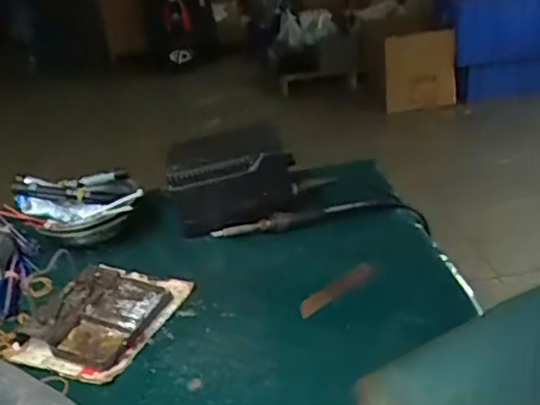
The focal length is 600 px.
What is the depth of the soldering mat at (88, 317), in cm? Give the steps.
Edges: (5, 355), (193, 283)
Physical size ≈ 19.5 cm
Apparent size = √((193 − 5)² + (355 − 283)²) = 201 px
Depth = focal length × physical size ÷ apparent size = 600 × 19.5 ÷ 201 = 58.2 cm
